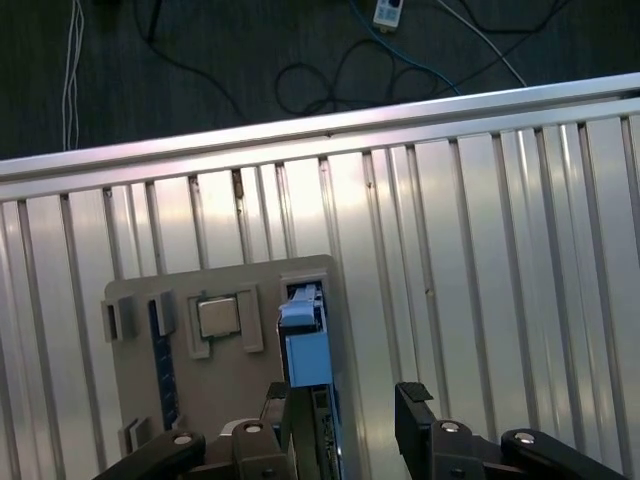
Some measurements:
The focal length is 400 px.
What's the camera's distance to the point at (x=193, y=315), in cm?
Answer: 34.2
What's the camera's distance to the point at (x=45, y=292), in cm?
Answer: 36.0
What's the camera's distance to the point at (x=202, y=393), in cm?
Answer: 35.2
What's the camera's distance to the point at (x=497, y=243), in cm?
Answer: 36.0
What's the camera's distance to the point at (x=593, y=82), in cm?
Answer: 35.8
